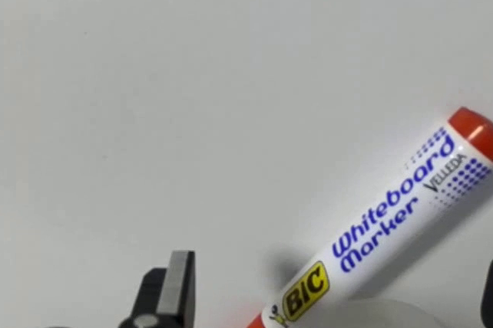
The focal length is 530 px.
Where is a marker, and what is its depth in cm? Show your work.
Pixel: (458, 155)
Opposite edges: (348, 221), (385, 264)
Apparent size = √((385 - 348)² + (264 - 221)²) = 57 px
Physical size ≈ 1.8 cm
Depth = focal length · physical size / apparent size = 530 · 1.8 / 57 = 16.7 cm
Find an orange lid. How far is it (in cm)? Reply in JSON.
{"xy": [479, 131], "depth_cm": 15.0}
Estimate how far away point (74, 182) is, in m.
0.182
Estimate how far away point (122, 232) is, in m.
0.192
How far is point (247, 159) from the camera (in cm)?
17.5
